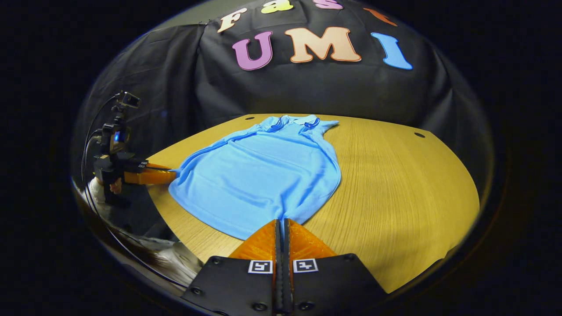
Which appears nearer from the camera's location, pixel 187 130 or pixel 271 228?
pixel 271 228

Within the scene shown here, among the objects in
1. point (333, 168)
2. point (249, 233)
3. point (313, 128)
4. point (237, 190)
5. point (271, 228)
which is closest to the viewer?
point (271, 228)

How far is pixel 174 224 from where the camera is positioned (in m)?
0.15

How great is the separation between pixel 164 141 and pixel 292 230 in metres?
0.97

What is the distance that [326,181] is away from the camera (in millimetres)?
222

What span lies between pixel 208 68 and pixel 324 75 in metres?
0.77

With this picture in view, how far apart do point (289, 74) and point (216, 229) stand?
79.1 centimetres

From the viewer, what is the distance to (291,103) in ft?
2.37

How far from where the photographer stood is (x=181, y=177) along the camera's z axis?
9.99 inches

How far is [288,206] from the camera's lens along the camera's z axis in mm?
183

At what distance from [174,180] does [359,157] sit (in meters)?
0.41

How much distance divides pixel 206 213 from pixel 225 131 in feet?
1.59

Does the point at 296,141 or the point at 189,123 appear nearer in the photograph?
the point at 296,141

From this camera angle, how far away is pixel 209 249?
0.402 feet

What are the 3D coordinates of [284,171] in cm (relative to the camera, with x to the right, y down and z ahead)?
(0.6, 2.1, 26.3)

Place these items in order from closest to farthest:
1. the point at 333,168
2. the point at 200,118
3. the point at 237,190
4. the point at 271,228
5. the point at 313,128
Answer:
the point at 271,228 < the point at 237,190 < the point at 333,168 < the point at 313,128 < the point at 200,118

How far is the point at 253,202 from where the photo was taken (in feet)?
0.64

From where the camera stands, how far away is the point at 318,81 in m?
0.59

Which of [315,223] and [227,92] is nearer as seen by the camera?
[315,223]

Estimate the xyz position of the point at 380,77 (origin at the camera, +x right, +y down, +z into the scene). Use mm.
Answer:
(486, -466, 427)

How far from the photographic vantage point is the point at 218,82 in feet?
2.40

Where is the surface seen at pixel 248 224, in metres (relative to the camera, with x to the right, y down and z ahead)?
(-0.042, 0.092, 0.161)

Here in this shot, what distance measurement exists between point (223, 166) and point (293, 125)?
1.065 ft
